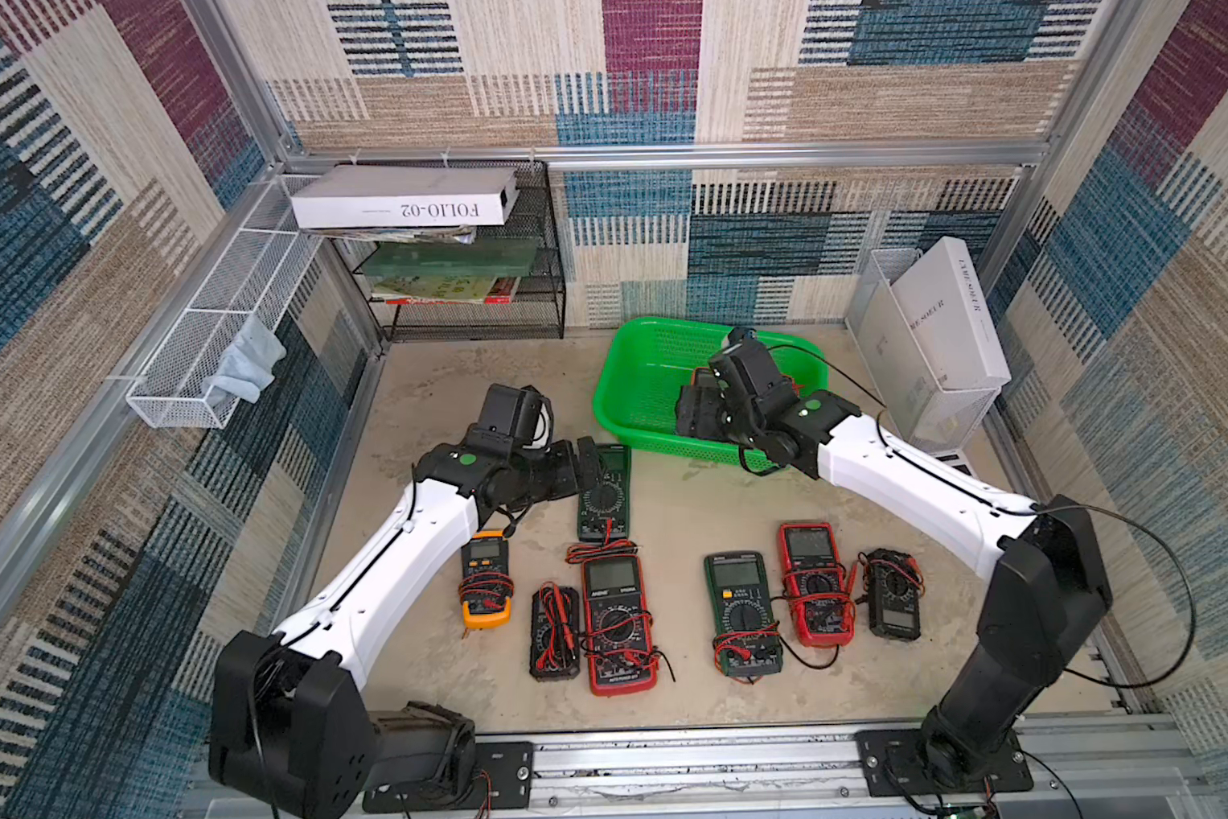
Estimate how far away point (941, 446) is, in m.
1.072
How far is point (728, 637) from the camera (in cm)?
82.3
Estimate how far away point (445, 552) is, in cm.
53.7
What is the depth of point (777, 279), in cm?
118.9
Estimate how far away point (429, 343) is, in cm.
124.4
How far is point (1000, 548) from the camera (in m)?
0.465
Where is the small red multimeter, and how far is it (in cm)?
(822, 592), 83.9 cm
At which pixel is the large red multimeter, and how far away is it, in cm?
(618, 623), 83.0 cm
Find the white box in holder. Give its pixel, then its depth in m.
(940, 298), 0.983 m
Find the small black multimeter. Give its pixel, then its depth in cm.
(879, 623), 83.3 cm
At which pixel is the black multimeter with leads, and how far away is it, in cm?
(555, 636), 81.3 cm
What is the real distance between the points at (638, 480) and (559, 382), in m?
0.268
